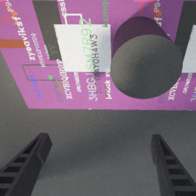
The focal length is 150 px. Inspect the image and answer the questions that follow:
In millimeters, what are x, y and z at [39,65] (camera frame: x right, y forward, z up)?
(-57, 161, 34)

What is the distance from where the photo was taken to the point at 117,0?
4.44 inches

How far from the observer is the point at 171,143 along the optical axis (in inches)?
9.99

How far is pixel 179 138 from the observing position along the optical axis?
242 mm

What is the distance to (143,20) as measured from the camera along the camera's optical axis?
0.344ft

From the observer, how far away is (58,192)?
0.44 metres

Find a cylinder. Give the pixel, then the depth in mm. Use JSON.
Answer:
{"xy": [144, 59], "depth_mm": 86}

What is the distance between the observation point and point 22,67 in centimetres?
16.6

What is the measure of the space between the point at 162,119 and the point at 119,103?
0.09 meters

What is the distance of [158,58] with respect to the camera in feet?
0.28

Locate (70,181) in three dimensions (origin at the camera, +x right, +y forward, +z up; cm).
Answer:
(-6.0, 38.5, -20.0)

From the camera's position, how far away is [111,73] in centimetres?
9.5
